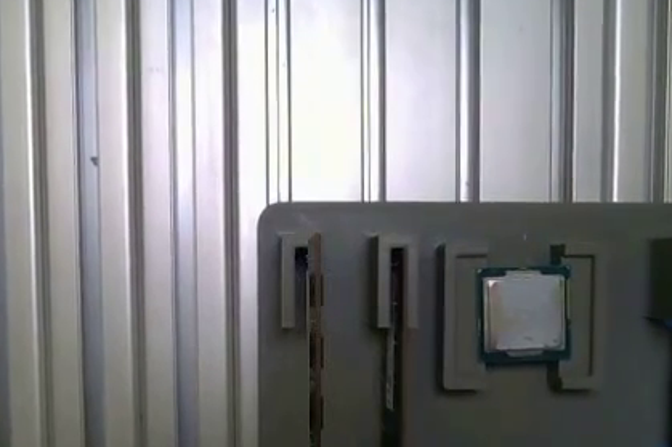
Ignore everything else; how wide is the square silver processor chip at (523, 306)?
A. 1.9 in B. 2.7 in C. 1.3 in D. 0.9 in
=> C
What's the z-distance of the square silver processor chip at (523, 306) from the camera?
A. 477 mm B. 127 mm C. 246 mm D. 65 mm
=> C
